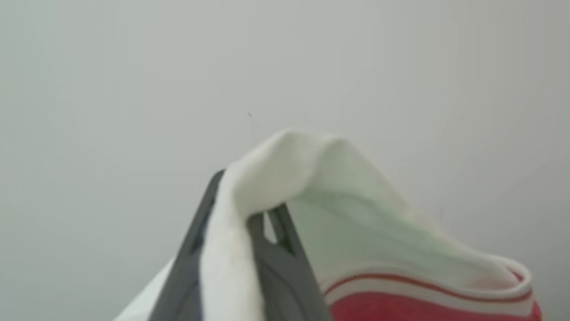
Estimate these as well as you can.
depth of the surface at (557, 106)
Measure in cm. 48.7 centimeters
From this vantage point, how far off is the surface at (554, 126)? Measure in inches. 19.6 inches
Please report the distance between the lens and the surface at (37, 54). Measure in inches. 20.9 inches
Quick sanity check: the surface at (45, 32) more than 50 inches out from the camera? no
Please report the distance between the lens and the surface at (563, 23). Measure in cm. 44.0 centimeters
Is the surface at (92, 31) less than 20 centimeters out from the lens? no
